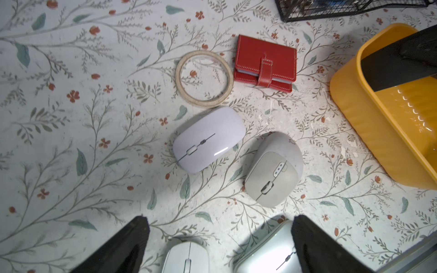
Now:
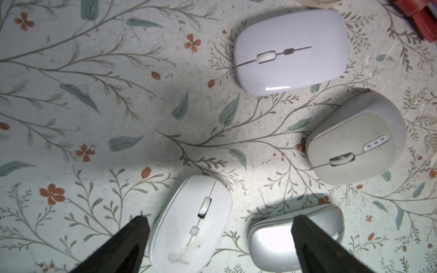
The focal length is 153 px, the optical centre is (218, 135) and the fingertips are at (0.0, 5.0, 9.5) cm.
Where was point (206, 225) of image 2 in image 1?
out of view
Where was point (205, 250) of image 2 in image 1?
out of view
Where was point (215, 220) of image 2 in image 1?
out of view
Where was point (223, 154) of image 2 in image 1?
[192, 219]
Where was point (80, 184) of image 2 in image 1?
out of view
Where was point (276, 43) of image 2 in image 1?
[195, 140]
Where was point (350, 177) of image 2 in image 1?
[279, 196]
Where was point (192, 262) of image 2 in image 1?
out of view
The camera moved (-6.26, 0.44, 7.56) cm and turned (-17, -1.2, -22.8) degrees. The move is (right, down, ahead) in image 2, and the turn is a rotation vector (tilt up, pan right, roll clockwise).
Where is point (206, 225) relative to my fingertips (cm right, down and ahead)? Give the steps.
In image 1: out of view, so can't triangulate
Estimated depth ≈ 13.8 cm
Right of the camera ≈ -1.0 cm
Down from the camera ≈ 7.5 cm
From the fingertips = (right, down, depth) - fingertips = (-1.0, 7.5, 13.8) - (0.0, 5.0, 9.5) = (-1.0, 2.5, 4.3) cm
Between the fingers? no
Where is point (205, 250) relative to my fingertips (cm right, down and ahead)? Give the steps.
In image 1: out of view, so can't triangulate
Estimated depth ≈ 14.1 cm
Right of the camera ≈ -1.2 cm
Down from the camera ≈ 9.9 cm
From the fingertips = (right, down, depth) - fingertips = (-1.2, 9.9, 14.1) - (0.0, 5.0, 9.5) = (-1.2, 4.9, 4.6) cm
Between the fingers? no
